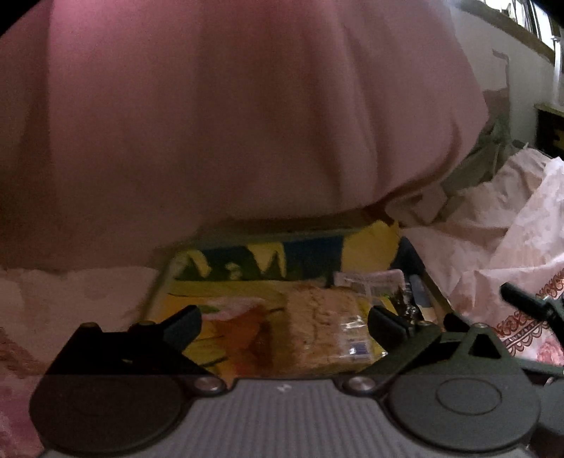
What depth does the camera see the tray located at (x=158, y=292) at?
Maybe 32.3 centimeters.
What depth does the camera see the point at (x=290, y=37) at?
Maybe 29.5 centimeters.
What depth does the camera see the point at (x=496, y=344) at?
Maybe 6.8 centimeters.
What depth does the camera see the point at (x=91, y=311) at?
Maybe 29.5 centimeters.
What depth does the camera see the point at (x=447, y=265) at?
Maybe 33.3 centimeters.
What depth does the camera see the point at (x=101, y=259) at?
Maybe 40.2 centimeters.
